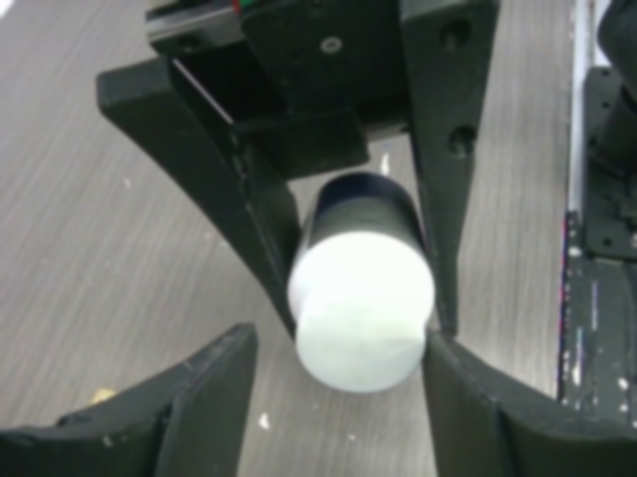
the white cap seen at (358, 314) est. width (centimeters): 4.1
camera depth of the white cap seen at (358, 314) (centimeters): 13.2
